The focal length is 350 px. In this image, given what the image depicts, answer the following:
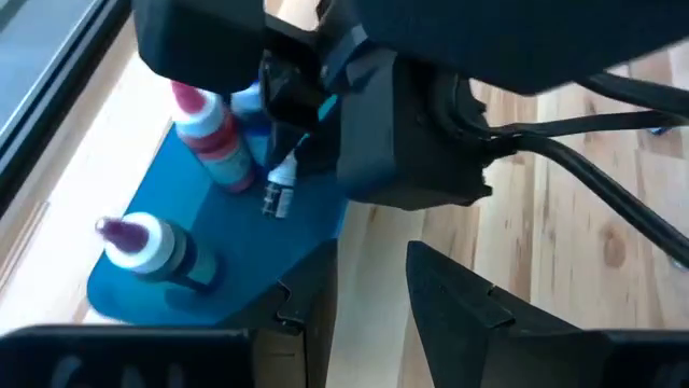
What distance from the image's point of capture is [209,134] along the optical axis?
0.674 feet

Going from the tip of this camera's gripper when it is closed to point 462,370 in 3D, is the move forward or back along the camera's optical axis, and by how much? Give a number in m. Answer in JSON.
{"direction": "back", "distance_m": 0.039}

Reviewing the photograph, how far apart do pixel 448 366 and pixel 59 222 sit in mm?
307

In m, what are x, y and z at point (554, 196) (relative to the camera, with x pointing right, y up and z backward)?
(0.174, 0.001, -0.290)

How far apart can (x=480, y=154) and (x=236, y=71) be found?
101mm

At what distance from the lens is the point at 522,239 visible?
27.5 cm

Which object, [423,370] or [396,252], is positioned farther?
[396,252]

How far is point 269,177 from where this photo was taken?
22.6 cm

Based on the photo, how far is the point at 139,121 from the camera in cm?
30.0

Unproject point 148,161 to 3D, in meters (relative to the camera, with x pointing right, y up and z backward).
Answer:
(-0.165, 0.030, -0.288)

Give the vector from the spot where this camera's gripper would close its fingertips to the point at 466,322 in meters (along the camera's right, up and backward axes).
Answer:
(0.013, -0.005, 0.042)

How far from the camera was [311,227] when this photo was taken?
0.272 m

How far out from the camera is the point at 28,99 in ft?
0.928

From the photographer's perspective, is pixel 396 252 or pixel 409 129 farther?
pixel 396 252

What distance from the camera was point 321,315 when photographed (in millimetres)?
69

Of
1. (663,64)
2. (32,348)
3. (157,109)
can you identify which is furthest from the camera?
(663,64)

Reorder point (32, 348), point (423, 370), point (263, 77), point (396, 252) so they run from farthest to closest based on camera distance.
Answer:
point (396, 252)
point (423, 370)
point (263, 77)
point (32, 348)

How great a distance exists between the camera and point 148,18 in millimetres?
116

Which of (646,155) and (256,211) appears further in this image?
(646,155)

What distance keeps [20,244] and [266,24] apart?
260 millimetres

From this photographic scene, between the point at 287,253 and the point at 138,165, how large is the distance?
0.146 metres

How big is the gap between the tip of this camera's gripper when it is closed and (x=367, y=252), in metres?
0.159

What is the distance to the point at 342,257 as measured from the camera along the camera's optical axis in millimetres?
265

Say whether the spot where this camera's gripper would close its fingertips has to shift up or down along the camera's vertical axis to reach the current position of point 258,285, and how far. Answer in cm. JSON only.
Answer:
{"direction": "down", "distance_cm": 4.5}

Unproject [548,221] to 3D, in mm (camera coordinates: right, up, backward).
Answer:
(164, -20, -282)

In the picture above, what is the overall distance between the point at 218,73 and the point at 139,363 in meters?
0.118

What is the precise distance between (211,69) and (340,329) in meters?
0.188
